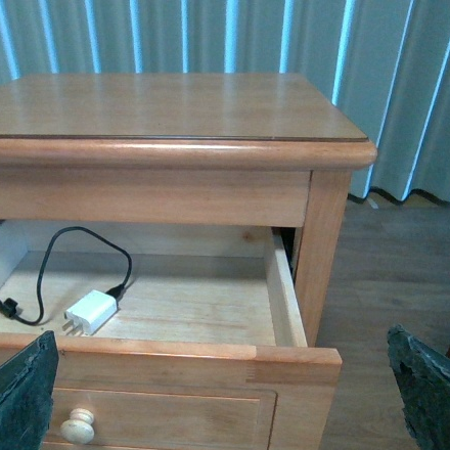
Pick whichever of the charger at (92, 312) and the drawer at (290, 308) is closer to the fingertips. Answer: the drawer
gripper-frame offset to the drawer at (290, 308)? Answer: right by 8.7 cm, then down by 15.8 cm, then forward by 21.4 cm
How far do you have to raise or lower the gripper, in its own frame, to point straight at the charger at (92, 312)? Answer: down by 20.8 cm
